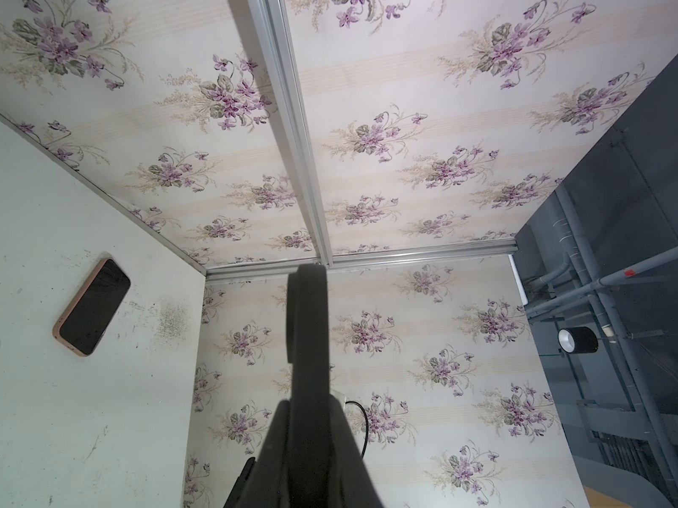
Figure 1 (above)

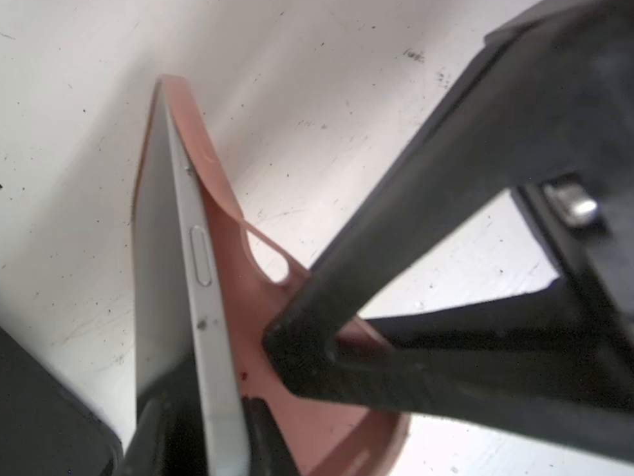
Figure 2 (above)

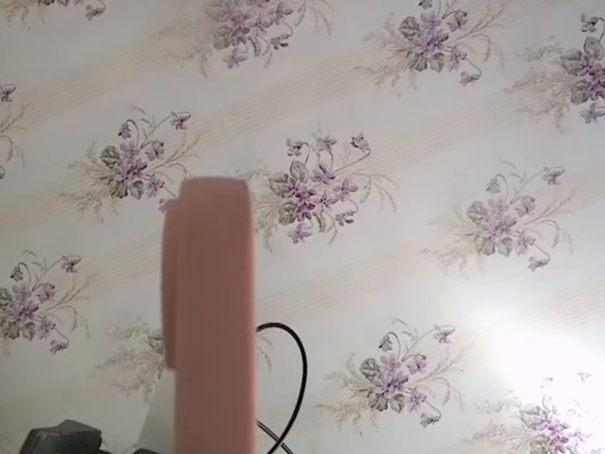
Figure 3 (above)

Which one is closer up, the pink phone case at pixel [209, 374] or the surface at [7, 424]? pink phone case at pixel [209, 374]
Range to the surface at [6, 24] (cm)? 70.6
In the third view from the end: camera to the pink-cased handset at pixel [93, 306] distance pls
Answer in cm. 43.4
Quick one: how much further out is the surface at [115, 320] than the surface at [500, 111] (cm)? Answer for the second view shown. 14.0
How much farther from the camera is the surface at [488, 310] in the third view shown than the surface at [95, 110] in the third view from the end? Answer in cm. 42.1
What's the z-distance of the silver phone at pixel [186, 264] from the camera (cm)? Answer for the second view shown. 9.7
